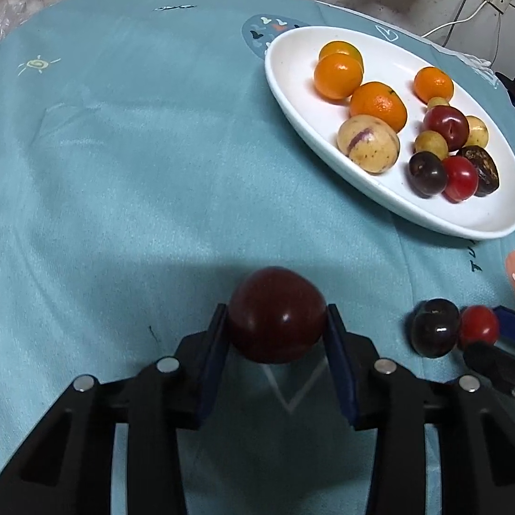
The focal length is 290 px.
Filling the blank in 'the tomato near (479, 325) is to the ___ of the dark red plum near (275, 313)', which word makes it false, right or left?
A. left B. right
A
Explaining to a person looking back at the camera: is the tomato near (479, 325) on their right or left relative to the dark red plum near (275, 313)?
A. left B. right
A
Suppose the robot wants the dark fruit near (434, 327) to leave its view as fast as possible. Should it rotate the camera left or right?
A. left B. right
A
